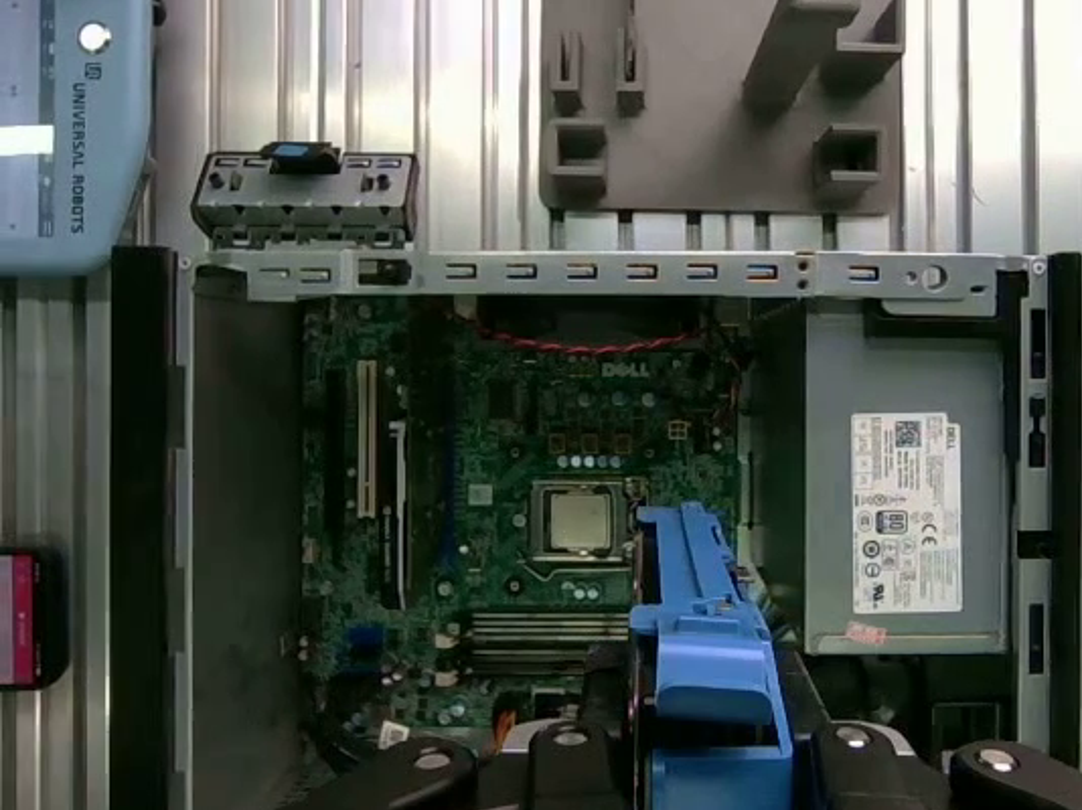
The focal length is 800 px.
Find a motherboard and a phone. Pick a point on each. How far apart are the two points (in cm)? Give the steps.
Motherboard: pixel (483, 462), depth ≈ 44.6 cm
Phone: pixel (33, 580), depth ≈ 44.3 cm
Difference in the image plane ≈ 26.1 cm
Depth difference = 44.6 - 44.3 = 0.3 cm
Straight-line distance = √(difference in the image plane² + depth difference²) = √(26.1² + 0.3²) = 26.1 cm
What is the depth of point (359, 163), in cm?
33.6
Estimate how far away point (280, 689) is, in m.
0.422
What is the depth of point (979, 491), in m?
0.309
